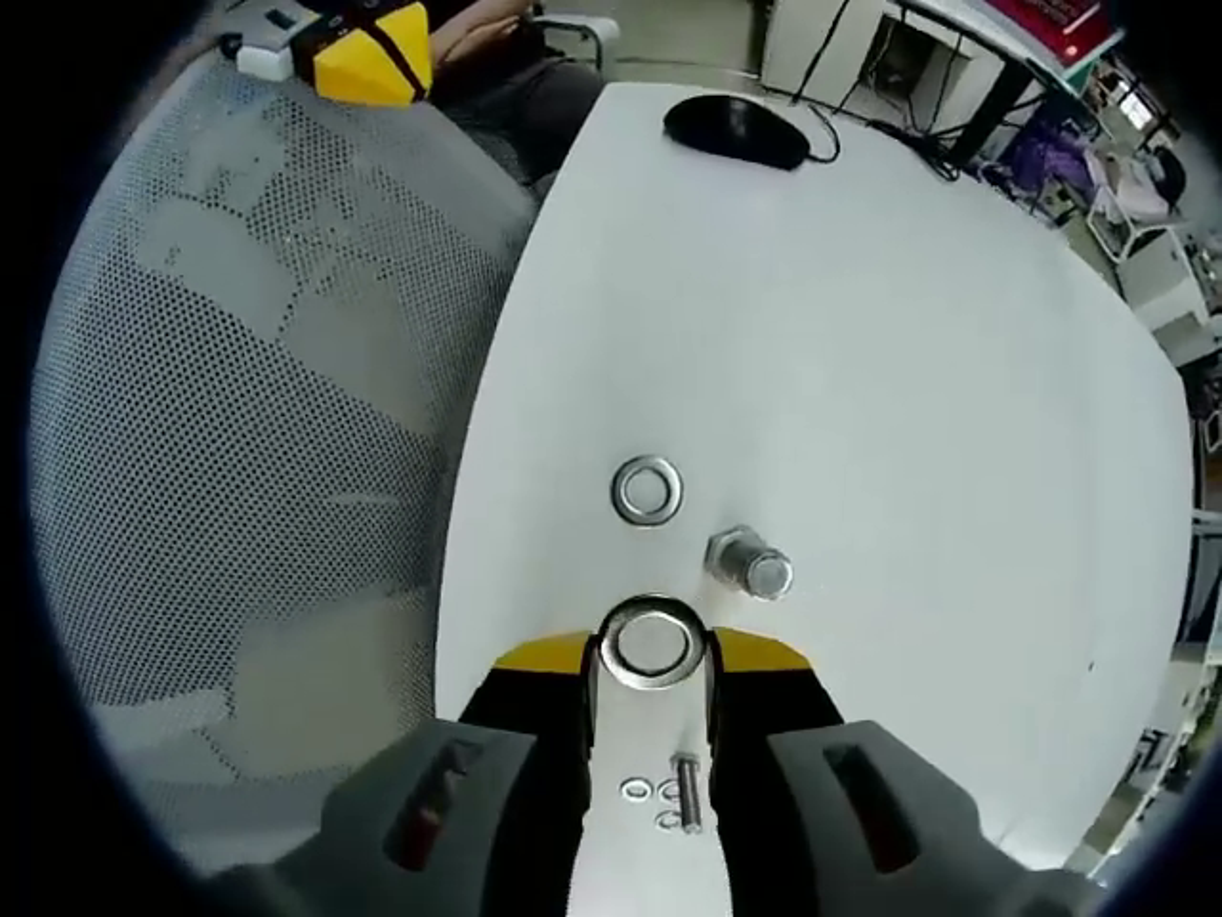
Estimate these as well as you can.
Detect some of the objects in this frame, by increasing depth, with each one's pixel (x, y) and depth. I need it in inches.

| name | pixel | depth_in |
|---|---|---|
| metal bolt | [736, 556] | 6.5 |
| black computer mouse | [734, 127] | 8.6 |

